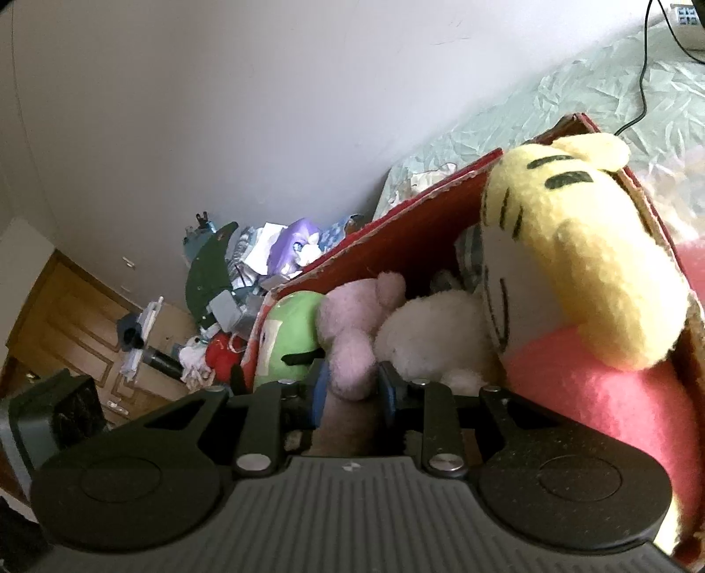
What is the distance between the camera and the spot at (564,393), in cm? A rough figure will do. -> About 7 cm.
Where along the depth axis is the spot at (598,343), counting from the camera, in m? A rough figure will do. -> About 0.06 m.
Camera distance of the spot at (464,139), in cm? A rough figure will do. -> About 42 cm.
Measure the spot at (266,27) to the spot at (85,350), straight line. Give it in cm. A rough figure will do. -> About 229 cm.
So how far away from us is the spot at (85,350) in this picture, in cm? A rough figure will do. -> About 174 cm.
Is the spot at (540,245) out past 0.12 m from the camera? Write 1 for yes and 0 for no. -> 0
